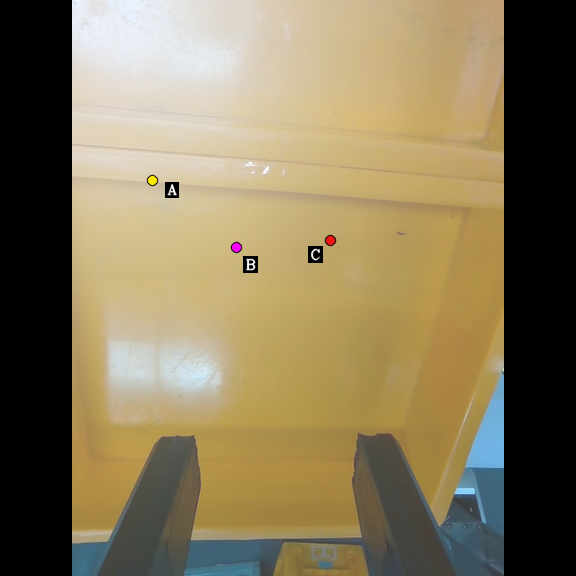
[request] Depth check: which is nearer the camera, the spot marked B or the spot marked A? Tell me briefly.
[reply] The spot marked A, I think.
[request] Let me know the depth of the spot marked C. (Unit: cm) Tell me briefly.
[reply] About 26.6cm from the camera.
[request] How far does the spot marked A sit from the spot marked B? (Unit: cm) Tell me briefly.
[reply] It's about 9.2cm.
